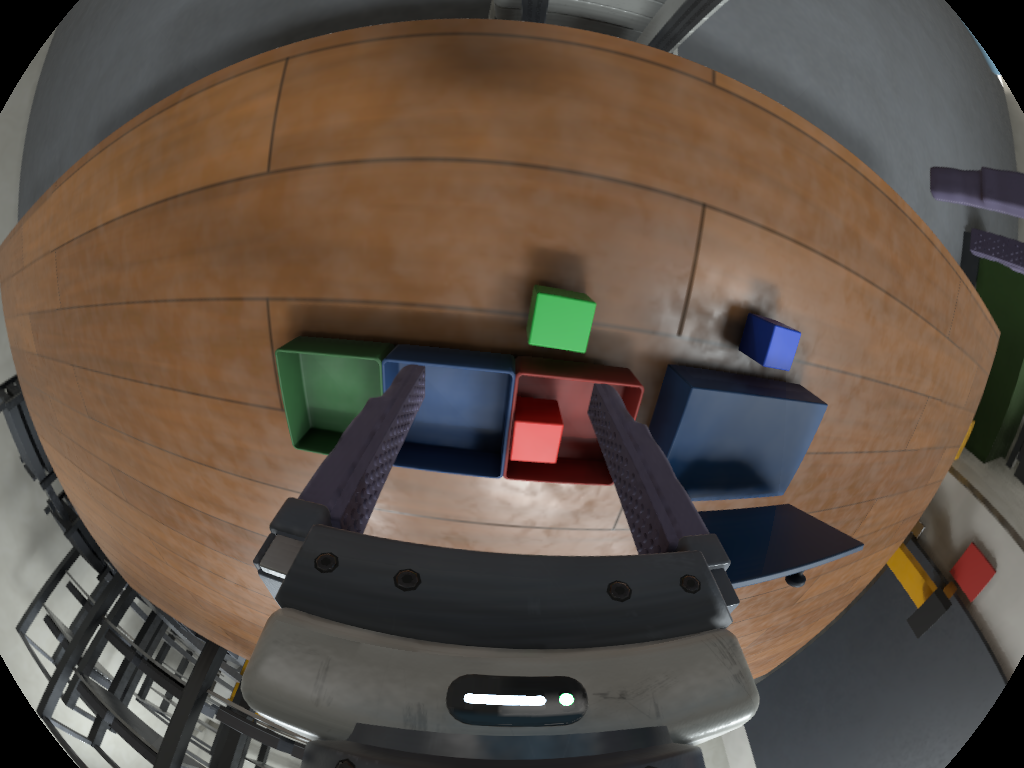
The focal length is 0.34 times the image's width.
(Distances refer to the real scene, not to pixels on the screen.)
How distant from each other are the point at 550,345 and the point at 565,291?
5.4 cm

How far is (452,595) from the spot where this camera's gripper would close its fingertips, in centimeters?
12.3

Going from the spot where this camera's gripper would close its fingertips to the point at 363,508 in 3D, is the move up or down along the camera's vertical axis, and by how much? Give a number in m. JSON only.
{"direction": "down", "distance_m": 0.032}

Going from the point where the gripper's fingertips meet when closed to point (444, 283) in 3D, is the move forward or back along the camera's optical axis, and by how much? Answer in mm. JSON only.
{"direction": "forward", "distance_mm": 143}

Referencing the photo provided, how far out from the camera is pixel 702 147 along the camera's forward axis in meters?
0.249

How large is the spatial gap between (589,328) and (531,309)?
0.054 metres

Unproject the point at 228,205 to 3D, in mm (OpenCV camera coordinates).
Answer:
(-317, -200, 263)

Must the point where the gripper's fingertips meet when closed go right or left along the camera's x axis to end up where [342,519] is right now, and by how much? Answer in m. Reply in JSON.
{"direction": "left", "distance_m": 0.039}

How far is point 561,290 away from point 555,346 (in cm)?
5.4

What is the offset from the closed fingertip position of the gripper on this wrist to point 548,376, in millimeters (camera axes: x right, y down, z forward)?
(33, -9, 132)

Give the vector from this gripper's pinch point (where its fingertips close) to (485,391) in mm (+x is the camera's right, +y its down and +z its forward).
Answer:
(-25, 5, 185)

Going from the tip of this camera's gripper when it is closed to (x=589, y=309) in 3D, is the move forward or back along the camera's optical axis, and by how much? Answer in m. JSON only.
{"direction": "forward", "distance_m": 0.108}

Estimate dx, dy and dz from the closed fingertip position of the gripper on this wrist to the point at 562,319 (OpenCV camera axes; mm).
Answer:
(43, -55, 111)

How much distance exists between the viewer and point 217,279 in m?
0.297

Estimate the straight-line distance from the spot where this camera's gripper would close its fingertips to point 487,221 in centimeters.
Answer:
19.1

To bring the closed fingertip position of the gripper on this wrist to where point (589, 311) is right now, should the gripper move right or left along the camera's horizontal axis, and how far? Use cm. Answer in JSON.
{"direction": "right", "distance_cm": 6.5}

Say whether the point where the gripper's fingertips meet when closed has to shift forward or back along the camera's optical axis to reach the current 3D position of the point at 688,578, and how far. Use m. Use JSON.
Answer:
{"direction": "back", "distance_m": 0.114}

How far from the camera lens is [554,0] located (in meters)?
0.468

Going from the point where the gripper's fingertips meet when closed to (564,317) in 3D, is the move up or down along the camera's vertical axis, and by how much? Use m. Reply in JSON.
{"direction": "up", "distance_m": 0.057}

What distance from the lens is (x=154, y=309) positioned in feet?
1.000
